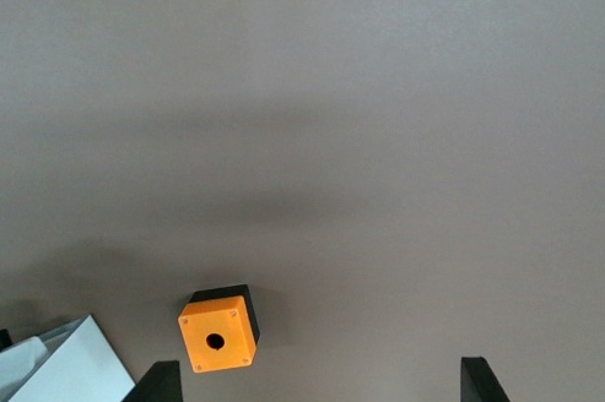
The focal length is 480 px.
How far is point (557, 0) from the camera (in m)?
0.517
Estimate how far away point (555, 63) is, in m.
0.536
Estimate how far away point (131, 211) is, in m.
0.578
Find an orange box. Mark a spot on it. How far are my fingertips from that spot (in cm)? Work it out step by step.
Where the fingertips would meet: at (321, 365), depth ≈ 16.4 cm
Orange box: at (217, 320), depth ≈ 54.9 cm
Forward = object depth - fingertip depth = 54.9 - 16.4 = 38.5 cm
Right of the fingertips ≈ -14.5 cm
Down from the fingertips ≈ 8.8 cm
Total distance = sqrt(forward^2 + right^2 + down^2) = sqrt(38.5^2 + (-14.5)^2 + 8.8^2) = 42.1 cm
